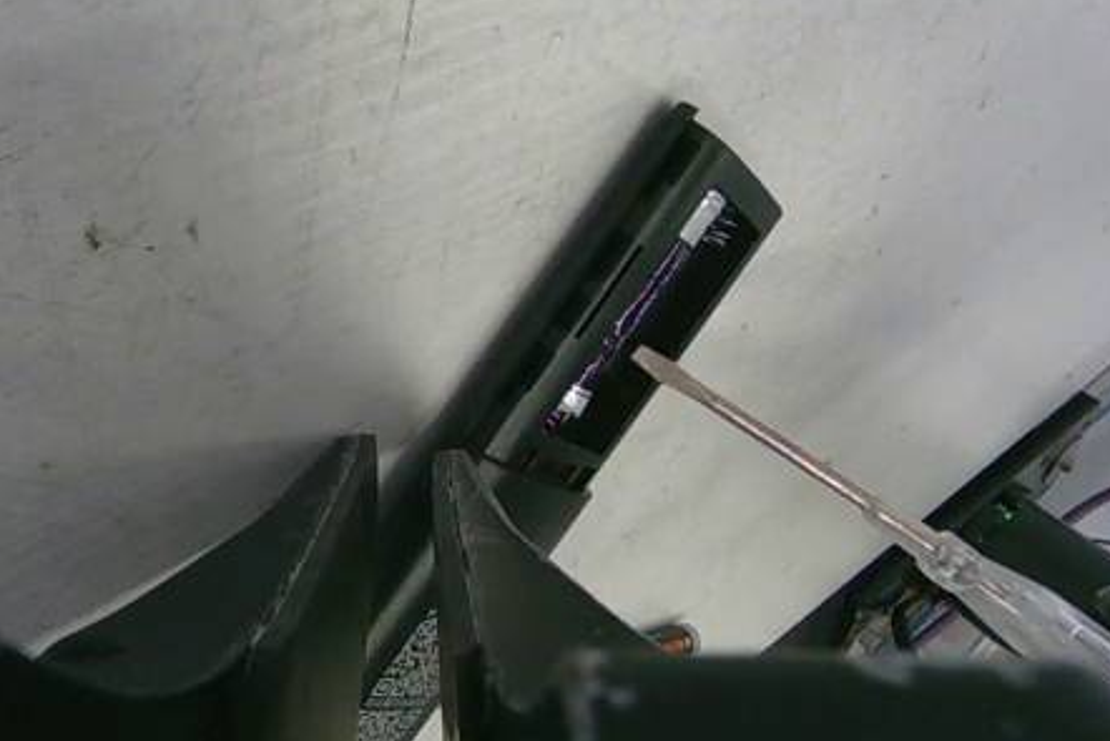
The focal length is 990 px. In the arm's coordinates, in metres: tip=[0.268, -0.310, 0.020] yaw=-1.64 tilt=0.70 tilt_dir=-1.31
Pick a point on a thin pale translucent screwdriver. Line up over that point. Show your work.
Thin pale translucent screwdriver: pixel (1033, 619)
Where the gripper would land: (385, 451)
Gap right in the image: about 0.103 m
Gap up in the image: about -0.053 m
Image right, in the arm's axes = (cos(yaw), sin(yaw)) = (cos(-1.64), sin(-1.64)) = (-0.069, -0.998)
Image up, in the arm's axes = (-sin(yaw), cos(yaw)) = (0.998, -0.069)
Move = gap right * image right + gap up * image up = 0.103 * (-0.069, -0.998) + (-0.053) * (0.998, -0.069) = (-0.060, -0.099) m
Goal = tip + move = (0.268, -0.310) + (-0.060, -0.099) = (0.208, -0.409) m
Distance to move = sqrt((-0.060)^2 + (-0.099)^2) = 0.116 m
Lined up before the move (within 0.02 m)? 0.116 >= 0.02, so no
